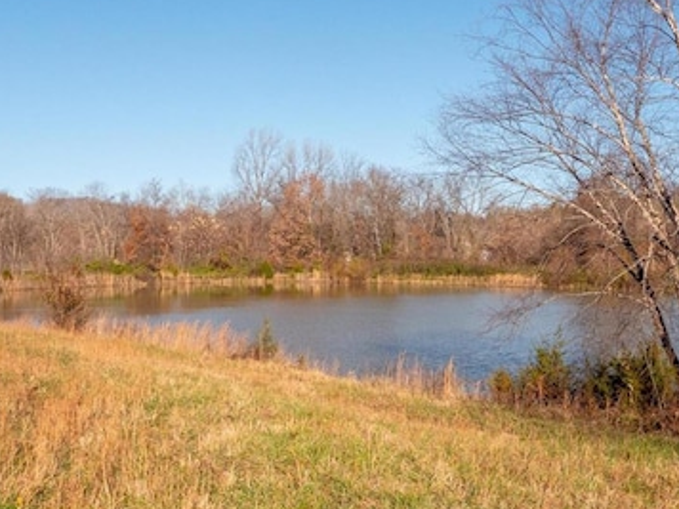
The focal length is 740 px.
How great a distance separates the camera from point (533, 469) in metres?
5.80

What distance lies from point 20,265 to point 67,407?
156ft

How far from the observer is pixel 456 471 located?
5.58 metres

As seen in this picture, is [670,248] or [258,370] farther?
[258,370]

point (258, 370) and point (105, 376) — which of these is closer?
point (105, 376)

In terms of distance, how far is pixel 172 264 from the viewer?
53355mm

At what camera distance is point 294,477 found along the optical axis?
205 inches

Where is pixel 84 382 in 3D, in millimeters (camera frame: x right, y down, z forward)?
(-2710, 1358, 8093)

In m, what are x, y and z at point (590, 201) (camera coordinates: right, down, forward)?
(3.75, -0.80, 10.84)

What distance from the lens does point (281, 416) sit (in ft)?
24.5

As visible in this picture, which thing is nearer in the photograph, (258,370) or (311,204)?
(258,370)

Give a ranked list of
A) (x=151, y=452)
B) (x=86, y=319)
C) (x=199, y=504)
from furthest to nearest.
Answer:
(x=86, y=319) > (x=151, y=452) > (x=199, y=504)

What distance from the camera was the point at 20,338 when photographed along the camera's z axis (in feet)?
42.2

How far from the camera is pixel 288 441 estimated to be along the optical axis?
6221 millimetres

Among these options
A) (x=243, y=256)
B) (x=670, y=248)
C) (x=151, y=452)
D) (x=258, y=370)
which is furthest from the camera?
(x=243, y=256)

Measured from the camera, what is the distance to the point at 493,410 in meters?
10.3

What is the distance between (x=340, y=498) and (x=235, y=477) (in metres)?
0.77

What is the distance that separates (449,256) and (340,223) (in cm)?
1090

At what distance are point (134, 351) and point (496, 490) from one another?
31.8ft

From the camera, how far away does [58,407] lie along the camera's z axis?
21.3 feet

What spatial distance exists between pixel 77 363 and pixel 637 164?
8.14 meters

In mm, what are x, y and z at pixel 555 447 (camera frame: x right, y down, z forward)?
(2149, 1907, 7307)

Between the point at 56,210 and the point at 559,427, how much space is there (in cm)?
6740
